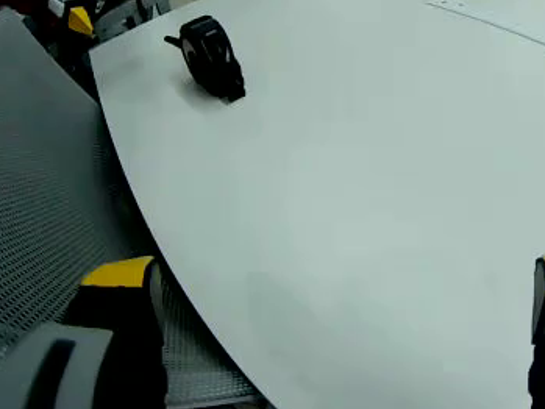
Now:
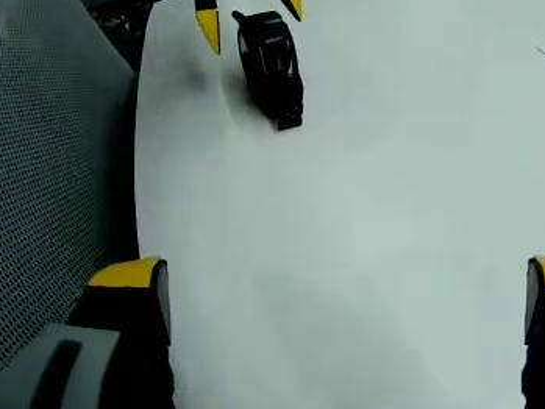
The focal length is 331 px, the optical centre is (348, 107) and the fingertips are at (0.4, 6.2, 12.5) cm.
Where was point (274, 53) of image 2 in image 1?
[213, 43]
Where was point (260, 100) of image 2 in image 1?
[207, 85]
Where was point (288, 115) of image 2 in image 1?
[233, 91]
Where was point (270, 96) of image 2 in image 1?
[215, 80]
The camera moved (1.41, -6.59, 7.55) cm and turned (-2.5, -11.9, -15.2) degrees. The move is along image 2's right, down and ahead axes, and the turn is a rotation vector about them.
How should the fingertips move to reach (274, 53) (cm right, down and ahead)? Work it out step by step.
In image 1: (213, 43)
Lens distortion: too large to triangulate
Estimated depth ≈ 29.3 cm
Right of the camera ≈ -6.8 cm
Down from the camera ≈ -4.9 cm
Offset = (right, down, depth) − fingertips = (-6.8, -4.9, 29.3) − (0.4, 6.2, 12.5) = (-7.2, -11.1, 16.8) cm
Between the fingers? no
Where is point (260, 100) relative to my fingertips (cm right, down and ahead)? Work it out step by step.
In image 1: (207, 85)
Lens distortion: small
Corrected for the turn = (207, 85) rotated by (2.5, 11.9, 15.2) degrees = (293, 47)
Shift in y = 47 − 100 = -53 px
Pixels from centre = 47 − 107 = -60 px
Depth = (focal length × move down − pixels from centre × move ahead) ÷ shift = (331 × (-6.59) − (-60) × 7.55) ÷ (-53) = (-2181.29 − (-453)) ÷ (-53) = -1728.29 ÷ (-53) = 32.6 cm
Right of the camera ≈ -8.9 cm
Down from the camera ≈ -0.7 cm
Offset = (right, down, depth) − fingertips = (-8.9, -0.7, 32.6) − (0.4, 6.2, 12.5) = (-9.3, -6.9, 20.1) cm
Between the fingers? no
